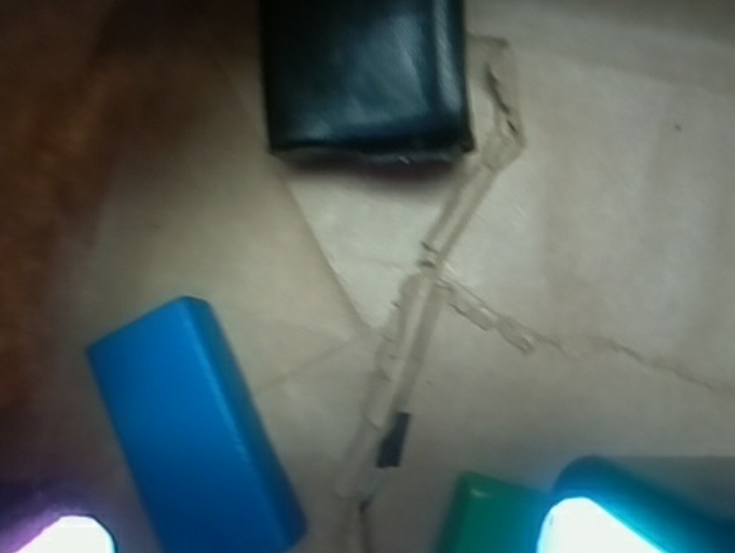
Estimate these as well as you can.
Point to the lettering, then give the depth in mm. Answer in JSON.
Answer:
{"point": null, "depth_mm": null}
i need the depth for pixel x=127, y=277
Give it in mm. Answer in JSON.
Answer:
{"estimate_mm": 147}
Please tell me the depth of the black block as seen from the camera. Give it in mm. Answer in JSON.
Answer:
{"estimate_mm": 119}
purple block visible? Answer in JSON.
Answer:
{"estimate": false}
